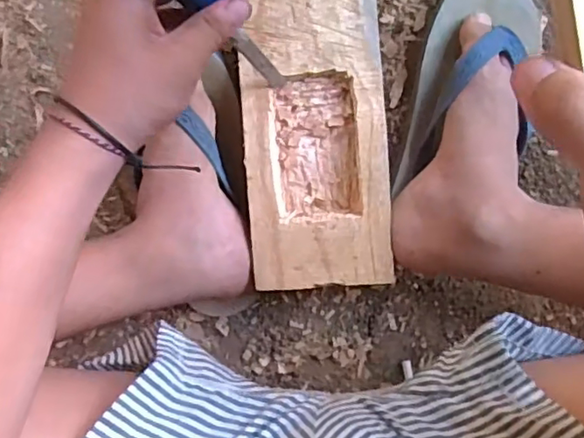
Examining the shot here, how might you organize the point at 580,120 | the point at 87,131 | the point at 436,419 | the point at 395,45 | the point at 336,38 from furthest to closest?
the point at 395,45, the point at 336,38, the point at 436,419, the point at 87,131, the point at 580,120

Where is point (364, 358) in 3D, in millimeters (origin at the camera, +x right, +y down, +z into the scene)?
(65, 125, 536)

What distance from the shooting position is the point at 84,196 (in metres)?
0.287

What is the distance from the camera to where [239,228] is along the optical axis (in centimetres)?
48.9

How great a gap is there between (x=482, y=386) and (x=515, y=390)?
0.018 meters

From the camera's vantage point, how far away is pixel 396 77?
20.55 inches

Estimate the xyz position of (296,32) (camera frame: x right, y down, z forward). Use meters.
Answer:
(0.004, -0.150, 0.470)

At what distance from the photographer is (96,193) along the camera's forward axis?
292mm

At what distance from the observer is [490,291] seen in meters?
0.534

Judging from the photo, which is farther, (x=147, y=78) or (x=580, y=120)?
(x=147, y=78)

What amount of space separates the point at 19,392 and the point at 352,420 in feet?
0.565

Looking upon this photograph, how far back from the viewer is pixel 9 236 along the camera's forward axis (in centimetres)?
26.6

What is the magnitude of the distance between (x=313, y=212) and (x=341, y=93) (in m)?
0.102

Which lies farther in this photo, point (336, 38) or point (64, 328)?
point (336, 38)

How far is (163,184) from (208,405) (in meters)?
0.184

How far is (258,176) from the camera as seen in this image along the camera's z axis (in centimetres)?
48.5

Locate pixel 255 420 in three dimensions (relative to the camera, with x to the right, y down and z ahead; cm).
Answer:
(-2.0, 11.4, 34.4)

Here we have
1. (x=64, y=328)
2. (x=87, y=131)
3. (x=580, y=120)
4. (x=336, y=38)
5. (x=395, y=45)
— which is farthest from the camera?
(x=395, y=45)

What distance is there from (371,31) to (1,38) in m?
0.339

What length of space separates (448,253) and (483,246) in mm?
29

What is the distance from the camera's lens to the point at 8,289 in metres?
0.264

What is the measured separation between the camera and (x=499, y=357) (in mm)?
334

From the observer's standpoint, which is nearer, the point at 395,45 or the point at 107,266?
the point at 107,266
